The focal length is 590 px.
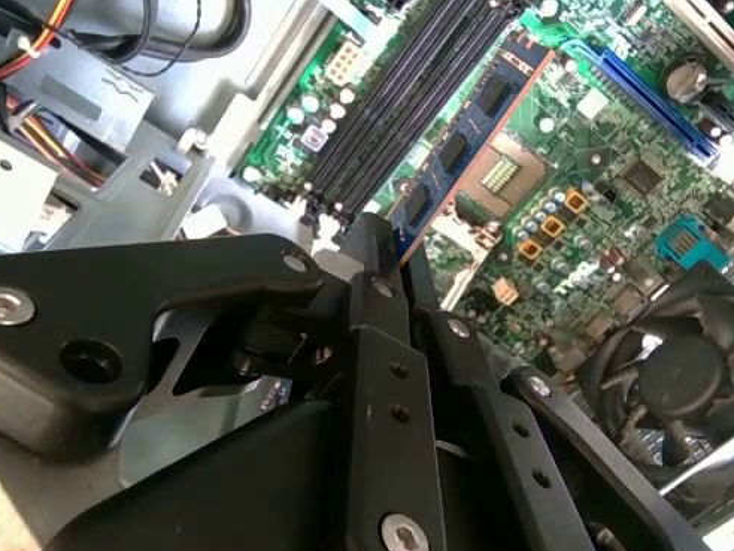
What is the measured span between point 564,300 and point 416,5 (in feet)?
0.650

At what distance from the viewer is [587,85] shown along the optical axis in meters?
0.304

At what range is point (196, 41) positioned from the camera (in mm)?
299

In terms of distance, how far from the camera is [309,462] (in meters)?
0.076

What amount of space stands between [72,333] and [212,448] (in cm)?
2.2

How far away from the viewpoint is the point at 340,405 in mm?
85

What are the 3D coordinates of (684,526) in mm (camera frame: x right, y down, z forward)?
(50, 39, 92)

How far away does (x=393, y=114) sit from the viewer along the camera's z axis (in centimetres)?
30.2

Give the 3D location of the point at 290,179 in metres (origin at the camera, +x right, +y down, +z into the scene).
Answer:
(-0.042, -0.052, 0.324)

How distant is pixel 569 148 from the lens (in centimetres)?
32.0

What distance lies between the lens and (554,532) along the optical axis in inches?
2.87

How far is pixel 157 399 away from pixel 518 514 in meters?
0.055

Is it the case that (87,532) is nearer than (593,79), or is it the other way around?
(87,532)

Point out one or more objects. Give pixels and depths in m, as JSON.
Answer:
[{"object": "motherboard", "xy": [588, 184], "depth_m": 0.331}, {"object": "black fan", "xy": [700, 371], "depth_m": 0.270}, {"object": "ram", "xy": [476, 139], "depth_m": 0.137}]

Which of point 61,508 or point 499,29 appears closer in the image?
point 61,508

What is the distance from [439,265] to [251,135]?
0.432 feet

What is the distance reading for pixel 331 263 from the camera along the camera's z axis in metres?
0.131
